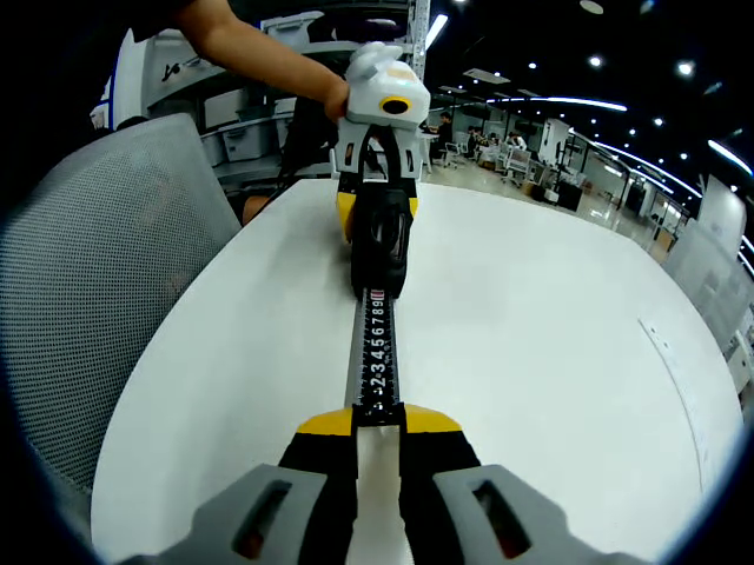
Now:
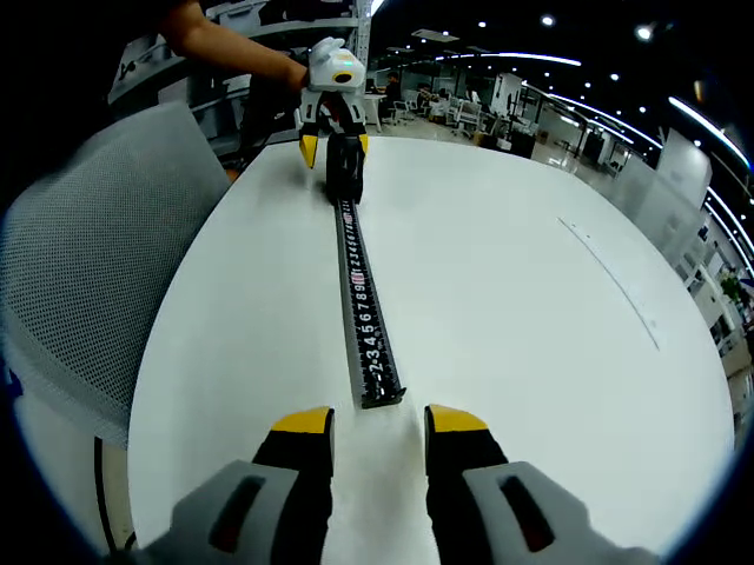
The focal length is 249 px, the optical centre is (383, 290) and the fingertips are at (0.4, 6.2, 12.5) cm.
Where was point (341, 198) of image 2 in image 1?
[370, 288]
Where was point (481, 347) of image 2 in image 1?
out of view
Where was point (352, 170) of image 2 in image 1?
[391, 244]
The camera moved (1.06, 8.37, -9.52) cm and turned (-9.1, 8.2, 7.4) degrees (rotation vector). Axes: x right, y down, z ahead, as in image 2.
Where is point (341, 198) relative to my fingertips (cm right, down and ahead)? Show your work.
Match in image 1: (370, 288)
Lens distortion: too large to triangulate
Depth: about 29.4 cm
Right of the camera: about -5.3 cm
Down from the camera: about -11.5 cm
Offset = (right, down, depth) - fingertips = (-5.3, -11.5, 29.4) - (0.4, 6.2, 12.5) = (-5.7, -17.7, 16.9) cm
Between the fingers? no
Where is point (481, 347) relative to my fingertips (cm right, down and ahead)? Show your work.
Match in image 1: out of view, so can't triangulate
Depth: about 17.7 cm
Right of the camera: about 7.5 cm
Down from the camera: about 4.4 cm
Offset = (right, down, depth) - fingertips = (7.5, 4.4, 17.7) - (0.4, 6.2, 12.5) = (7.1, -1.8, 5.2) cm
Between the fingers? no
